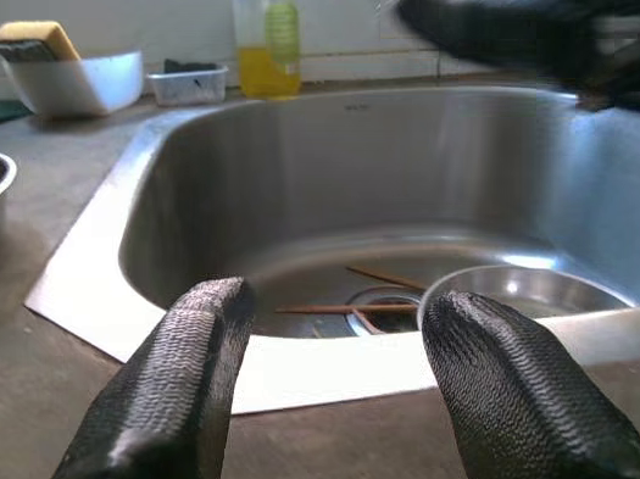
| point (534, 456) or the chopsticks at (359, 310) farther away | chopsticks at (359, 310) |
| viewer distance to point (568, 177) (centimeters) | 52.9 |
| line length point (534, 456) to the chopsticks at (359, 310) (centimeters) | 46.8 |
| estimated depth of point (385, 212) (centimeters) | 62.8 |
| depth at point (83, 361) (centimeters) | 15.3 |
| distance camera to point (157, 330) (centimeters) | 7.5 |
| point (234, 150) distance from viewpoint (centimeters) | 52.3 |
